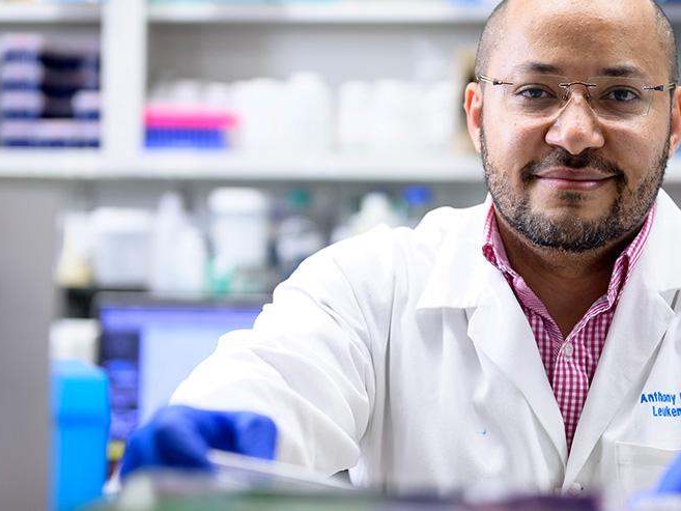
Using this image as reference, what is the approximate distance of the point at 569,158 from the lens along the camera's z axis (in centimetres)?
160

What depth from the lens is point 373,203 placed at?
336cm

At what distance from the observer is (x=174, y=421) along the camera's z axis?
1.05 metres

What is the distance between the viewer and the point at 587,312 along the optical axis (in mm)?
1689

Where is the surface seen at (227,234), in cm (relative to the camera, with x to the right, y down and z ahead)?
(-32, -6, 341)

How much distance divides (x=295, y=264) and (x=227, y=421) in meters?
2.26

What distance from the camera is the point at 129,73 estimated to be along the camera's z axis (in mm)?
3374

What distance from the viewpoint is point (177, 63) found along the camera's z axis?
3.68 m

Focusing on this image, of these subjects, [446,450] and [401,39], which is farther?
[401,39]

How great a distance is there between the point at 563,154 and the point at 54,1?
2.30 metres

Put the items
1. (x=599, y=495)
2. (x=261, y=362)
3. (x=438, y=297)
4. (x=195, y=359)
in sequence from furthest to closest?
(x=195, y=359), (x=438, y=297), (x=261, y=362), (x=599, y=495)

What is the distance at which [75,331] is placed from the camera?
122 inches

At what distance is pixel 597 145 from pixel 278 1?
6.49 feet

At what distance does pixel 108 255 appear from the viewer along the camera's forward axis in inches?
137

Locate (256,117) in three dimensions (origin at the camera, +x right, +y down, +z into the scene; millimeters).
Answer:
(-236, -389, 3368)

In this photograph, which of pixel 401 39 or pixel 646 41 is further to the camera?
pixel 401 39

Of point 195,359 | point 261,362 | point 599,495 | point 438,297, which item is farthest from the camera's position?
point 195,359

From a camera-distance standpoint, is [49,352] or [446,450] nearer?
[49,352]

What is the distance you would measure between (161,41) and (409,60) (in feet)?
2.52

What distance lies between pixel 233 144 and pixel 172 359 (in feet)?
2.20

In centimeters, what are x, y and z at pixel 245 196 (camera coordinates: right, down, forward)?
(-27, -17, 336)

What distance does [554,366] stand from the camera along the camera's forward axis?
165cm

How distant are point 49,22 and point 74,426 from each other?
2.40m
